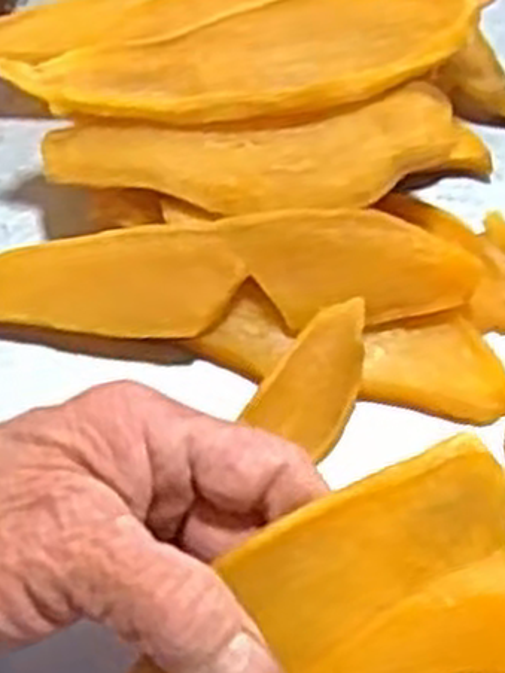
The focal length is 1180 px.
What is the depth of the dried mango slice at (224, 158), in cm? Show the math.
Edge pixels: (46, 177), (458, 129)
Physical size ≈ 13.9 cm
Size in the image = √((458 − 46)² + (177 − 129)²) = 415 px
Depth = focal length × physical size ÷ size in the image = 1180 × 13.9 ÷ 415 = 39.5 cm
